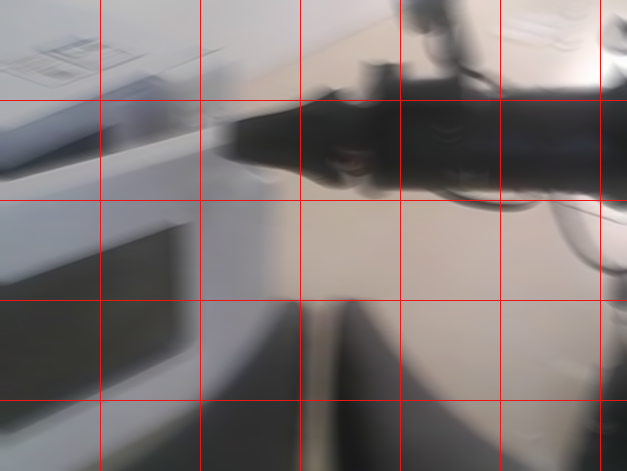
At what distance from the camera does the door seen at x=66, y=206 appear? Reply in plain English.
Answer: That's 419 mm.
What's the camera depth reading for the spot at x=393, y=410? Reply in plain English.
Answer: I'd estimate 78 mm.
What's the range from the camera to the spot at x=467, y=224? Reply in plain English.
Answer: The depth is 861 mm.
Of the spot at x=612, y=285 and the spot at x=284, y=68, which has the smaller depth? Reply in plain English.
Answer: The spot at x=612, y=285 sits closer.
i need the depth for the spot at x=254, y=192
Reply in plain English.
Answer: The camera is 479 mm from the spot at x=254, y=192.
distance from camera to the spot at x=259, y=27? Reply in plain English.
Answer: Its depth is about 1131 mm.
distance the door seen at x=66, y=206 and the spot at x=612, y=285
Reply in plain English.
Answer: About 601 mm, straight-line.
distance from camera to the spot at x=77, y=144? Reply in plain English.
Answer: 530 mm.
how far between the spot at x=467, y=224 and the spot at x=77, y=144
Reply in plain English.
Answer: Around 499 mm.
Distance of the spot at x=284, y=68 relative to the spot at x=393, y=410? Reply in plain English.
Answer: That's roughly 1205 mm.
